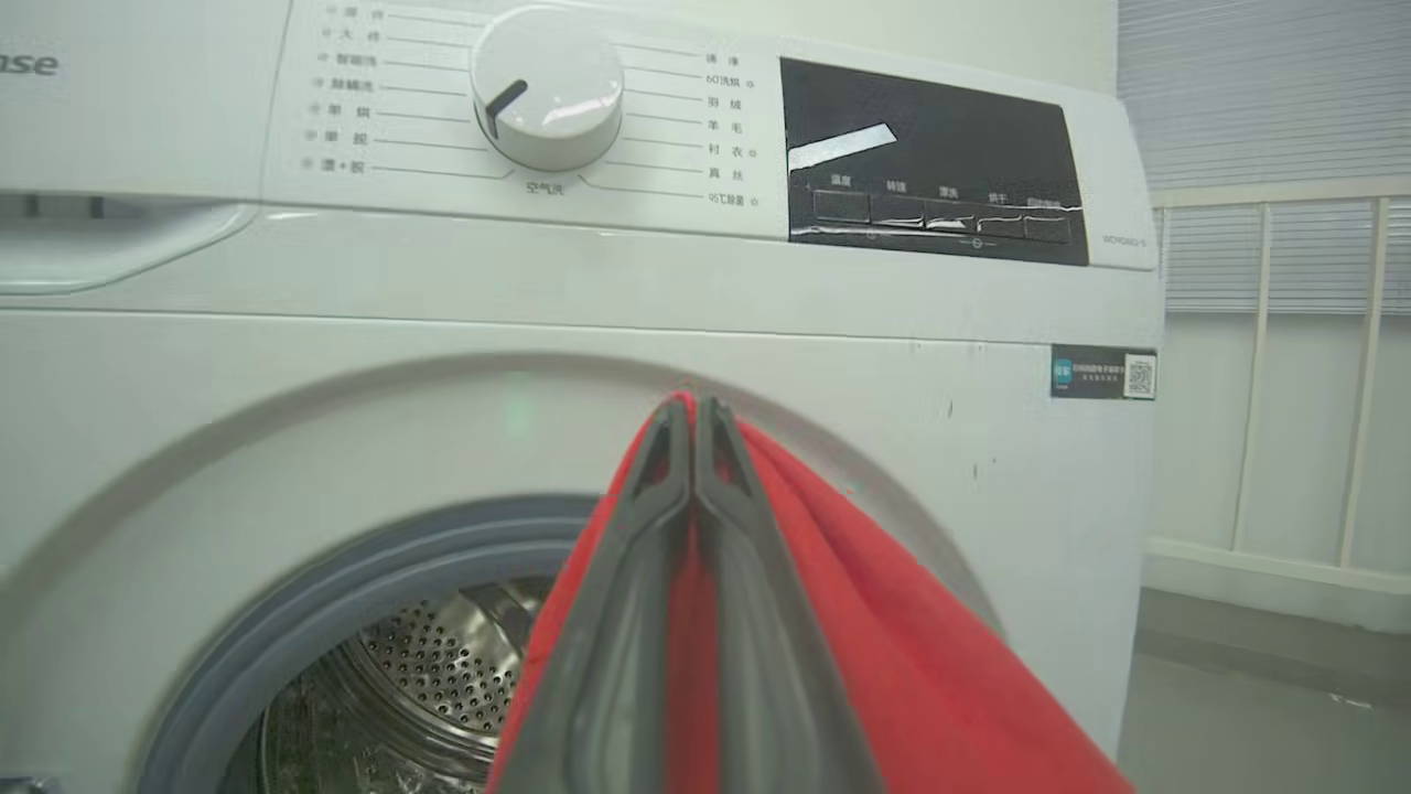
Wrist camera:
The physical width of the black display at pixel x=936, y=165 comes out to 8 centimeters.
